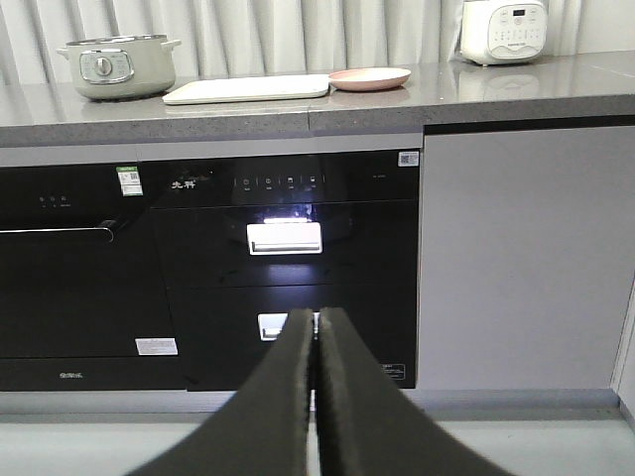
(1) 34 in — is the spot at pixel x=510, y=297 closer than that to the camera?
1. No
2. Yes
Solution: 1
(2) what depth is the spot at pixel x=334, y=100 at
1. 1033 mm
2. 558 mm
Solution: 1
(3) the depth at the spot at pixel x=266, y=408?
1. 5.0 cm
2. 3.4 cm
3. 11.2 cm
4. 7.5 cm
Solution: 4
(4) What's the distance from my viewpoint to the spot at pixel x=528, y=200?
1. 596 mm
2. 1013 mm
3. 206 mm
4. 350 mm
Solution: 2
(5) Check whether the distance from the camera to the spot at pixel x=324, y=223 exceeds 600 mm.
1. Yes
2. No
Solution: 1
